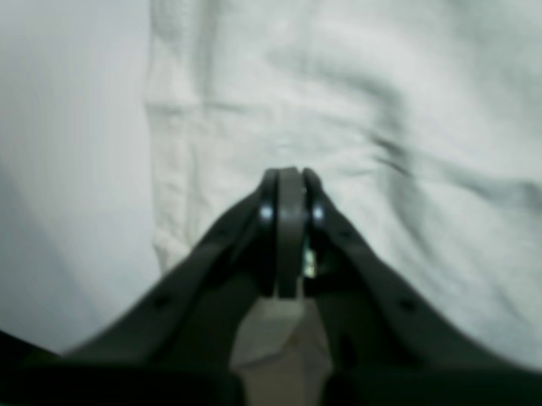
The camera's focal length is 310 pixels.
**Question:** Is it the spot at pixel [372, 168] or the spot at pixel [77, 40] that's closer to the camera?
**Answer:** The spot at pixel [372, 168]

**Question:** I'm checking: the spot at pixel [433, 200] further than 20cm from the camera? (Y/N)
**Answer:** N

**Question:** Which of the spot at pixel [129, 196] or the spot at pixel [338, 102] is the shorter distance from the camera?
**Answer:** The spot at pixel [338, 102]

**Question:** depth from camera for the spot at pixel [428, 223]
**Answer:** Around 10.9cm

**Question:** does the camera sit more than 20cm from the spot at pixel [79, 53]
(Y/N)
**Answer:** N

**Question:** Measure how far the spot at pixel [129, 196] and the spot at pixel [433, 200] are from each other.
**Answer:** Around 12.8cm

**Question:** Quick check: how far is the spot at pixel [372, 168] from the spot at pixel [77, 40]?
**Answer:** Around 13.1cm

